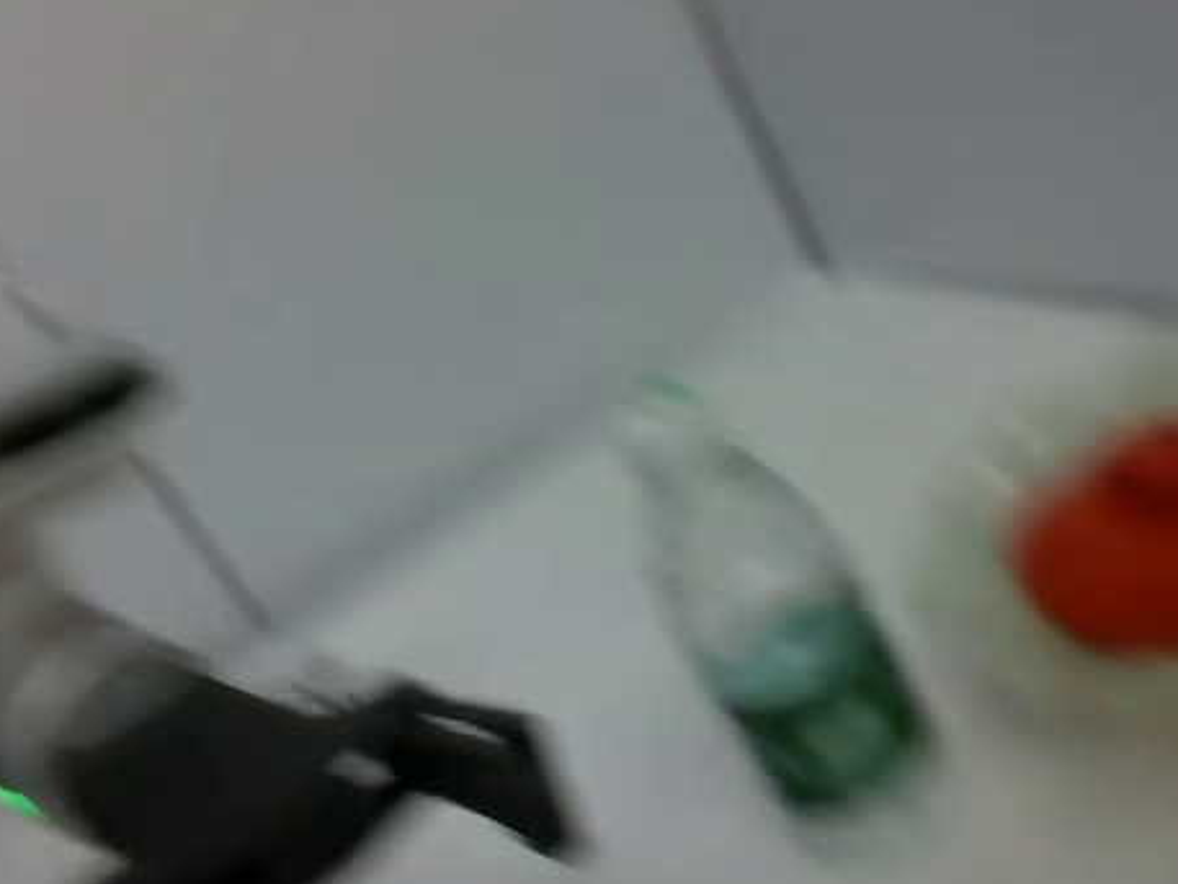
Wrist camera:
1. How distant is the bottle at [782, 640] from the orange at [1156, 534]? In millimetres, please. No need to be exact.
134
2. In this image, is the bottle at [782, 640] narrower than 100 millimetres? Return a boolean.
true
